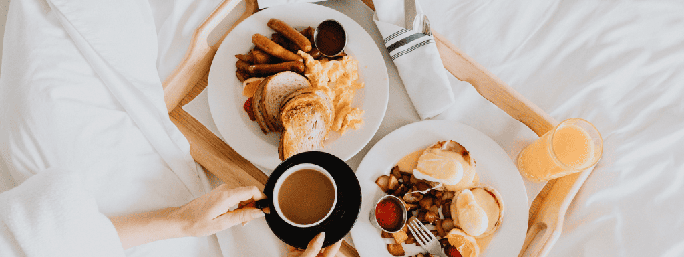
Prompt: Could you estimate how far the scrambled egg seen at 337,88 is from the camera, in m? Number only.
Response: 0.597

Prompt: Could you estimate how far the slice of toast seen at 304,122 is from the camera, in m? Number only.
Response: 0.525

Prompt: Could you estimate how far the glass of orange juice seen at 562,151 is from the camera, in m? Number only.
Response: 0.537

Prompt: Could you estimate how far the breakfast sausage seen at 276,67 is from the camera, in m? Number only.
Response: 0.574

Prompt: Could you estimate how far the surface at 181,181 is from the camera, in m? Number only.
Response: 0.559

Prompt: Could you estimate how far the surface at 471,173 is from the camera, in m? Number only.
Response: 0.550

